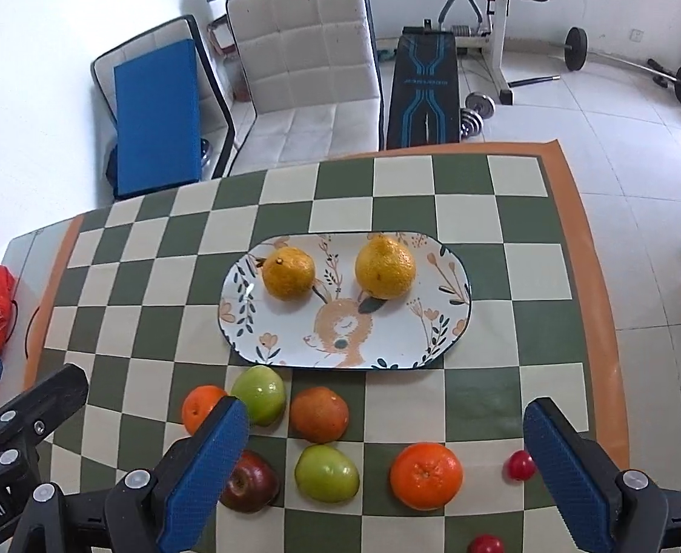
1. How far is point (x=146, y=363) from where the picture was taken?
Roughly 44.2 centimeters
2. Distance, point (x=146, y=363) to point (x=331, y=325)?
Roughly 26.1 centimeters
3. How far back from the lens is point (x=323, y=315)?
Roughly 41.7 centimeters
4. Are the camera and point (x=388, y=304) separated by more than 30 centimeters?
Yes
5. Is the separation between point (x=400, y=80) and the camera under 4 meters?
Yes
